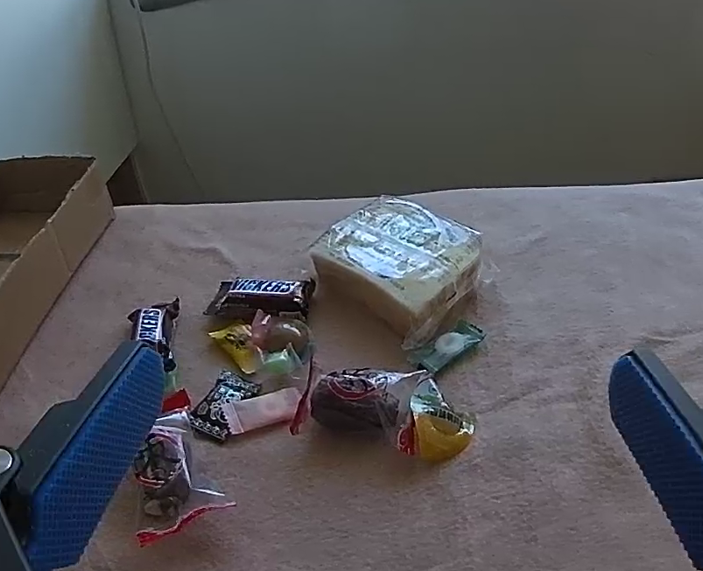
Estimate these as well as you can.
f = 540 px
Query: farther from camera: the point at x=417, y=69 or the point at x=607, y=474?
[a] the point at x=607, y=474
[b] the point at x=417, y=69
Result: [b] the point at x=417, y=69
Query: Checking: how far is the point at x=394, y=324 from my camera right now?
[a] 34.5 centimeters
[b] 15.8 centimeters
Result: [a] 34.5 centimeters
Query: Estimate how far the point at x=3, y=28 lies from the point at x=607, y=474 in the physical scene.
[a] 182.0 centimeters
[b] 74.0 centimeters
[c] 116.1 centimeters
Result: [b] 74.0 centimeters
Query: Depth to the point at x=3, y=28, please.
[a] 50.8 centimeters
[b] 355.8 centimeters
[c] 97.1 centimeters
[d] 185.9 centimeters
Result: [a] 50.8 centimeters
Query: Any idea how far the point at x=701, y=75 is from the point at x=417, y=69?
[a] 10.7 centimeters
[b] 23.3 centimeters
[c] 50.5 centimeters
Result: [c] 50.5 centimeters
